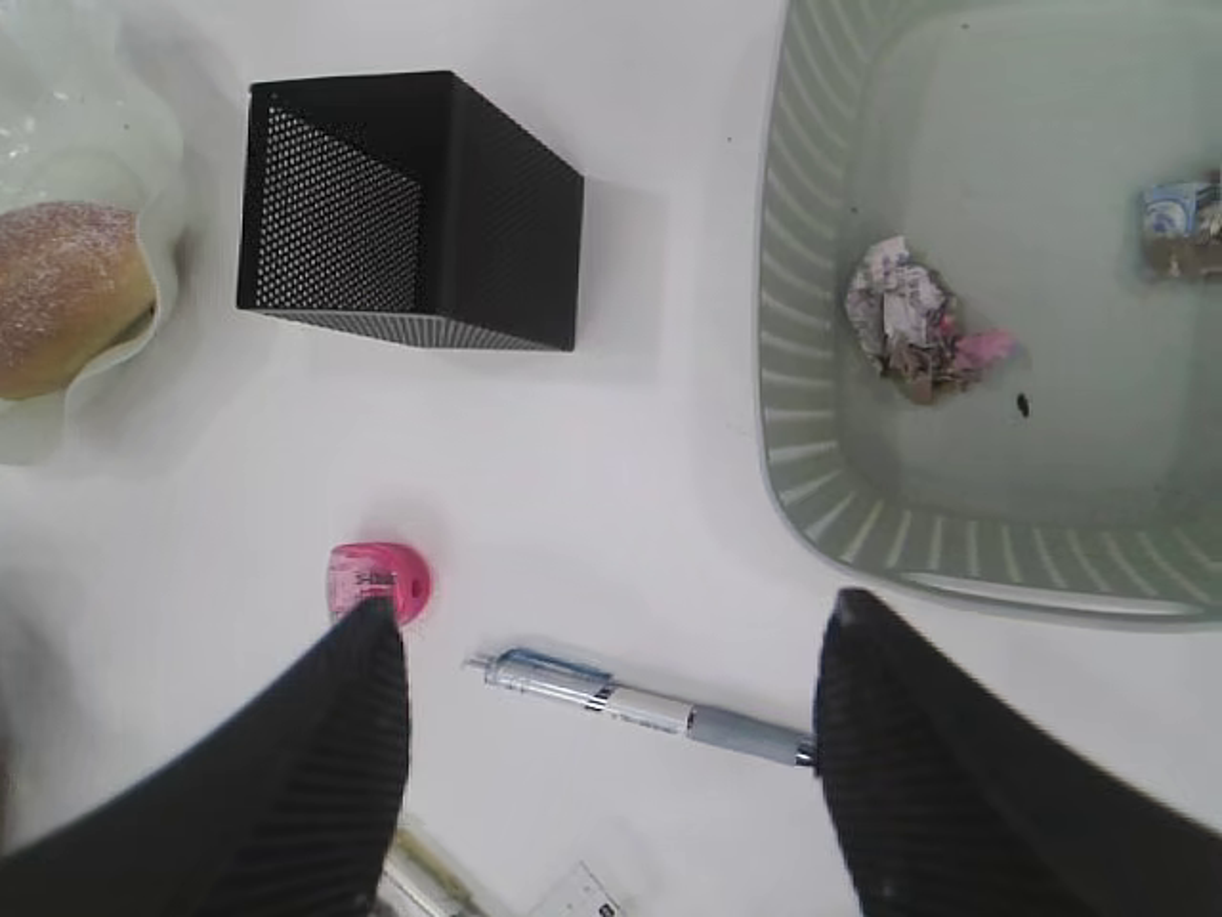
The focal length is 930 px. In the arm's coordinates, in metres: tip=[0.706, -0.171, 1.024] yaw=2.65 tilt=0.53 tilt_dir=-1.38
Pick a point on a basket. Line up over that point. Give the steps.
Basket: at (802, 461)
Going straight down, the gripper lands at: (775, 503)
Error right in the picture ≈ 0.003 m
Error up in the picture ≈ 0.009 m
Picture right, in the arm's axes = (cos(yaw), sin(yaw)) = (cos(2.65), sin(2.65)) = (-0.882, 0.472)
Picture up, in the arm's axes = (-sin(yaw), cos(yaw)) = (-0.472, -0.882)
Move = error right · picture right + error up · picture up = 0.003 · (-0.882, 0.472) + 0.009 · (-0.472, -0.882) = (-0.007, -0.007) m
New position = tip + move = (0.706, -0.171) + (-0.007, -0.007) = (0.699, -0.178) m
Distance to move = √((-0.007)² + (-0.007)²) = 0.010 m
Lined up already (within 0.02 m)? 0.010 < 0.02, so yes
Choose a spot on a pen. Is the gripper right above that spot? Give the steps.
Pen: at (650, 709)
Going straight down, the gripper lands at: (775, 503)
Error right in the picture ≈ -0.060 m
Error up in the picture ≈ -0.088 m
Picture right, in the arm's axes = (cos(yaw), sin(yaw)) = (cos(2.65), sin(2.65)) = (-0.882, 0.472)
Picture up, in the arm's axes = (-sin(yaw), cos(yaw)) = (-0.472, -0.882)
Move = error right · picture right + error up · picture up = -0.060 · (-0.882, 0.472) + (-0.088) · (-0.472, -0.882) = (0.094, 0.049) m
New position = tip + move = (0.706, -0.171) + (0.094, 0.049) = (0.800, -0.122) m
Distance to move = √(0.094² + 0.049²) = 0.106 m
Lined up (within 0.02 m)? 0.106 ≥ 0.02, so no
